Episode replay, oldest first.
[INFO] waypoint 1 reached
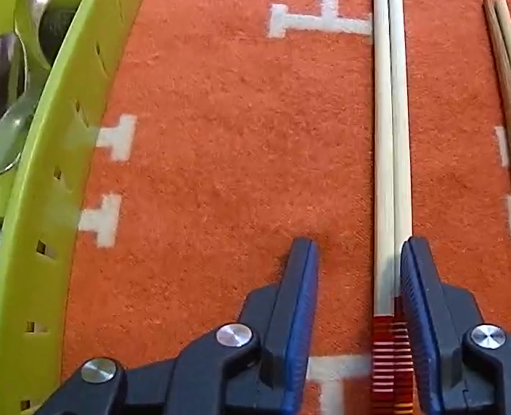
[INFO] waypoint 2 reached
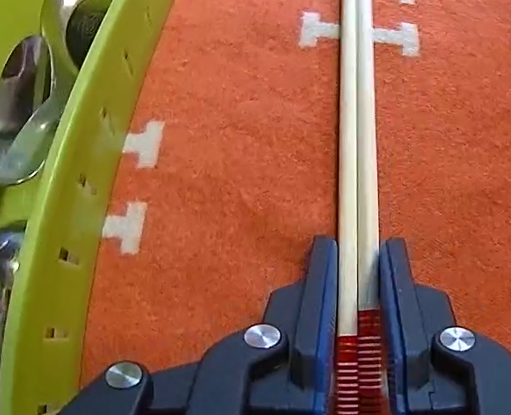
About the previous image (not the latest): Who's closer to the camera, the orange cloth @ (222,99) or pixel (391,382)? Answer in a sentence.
The nearer one is pixel (391,382).

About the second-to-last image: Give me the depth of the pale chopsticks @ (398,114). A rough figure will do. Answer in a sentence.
Its depth is about 6 inches.

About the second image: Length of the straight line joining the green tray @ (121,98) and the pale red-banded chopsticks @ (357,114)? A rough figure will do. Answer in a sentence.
My estimate is 3 inches.

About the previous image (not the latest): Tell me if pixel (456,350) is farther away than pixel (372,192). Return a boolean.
false

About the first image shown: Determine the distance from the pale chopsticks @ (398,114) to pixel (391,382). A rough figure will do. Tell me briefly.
Approximately 3 inches.

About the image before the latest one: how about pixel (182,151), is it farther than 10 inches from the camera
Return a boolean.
false

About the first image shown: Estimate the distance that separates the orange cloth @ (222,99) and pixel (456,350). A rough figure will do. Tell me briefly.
About 4 inches, straight-line.

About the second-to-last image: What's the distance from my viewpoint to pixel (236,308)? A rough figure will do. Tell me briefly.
5 inches.

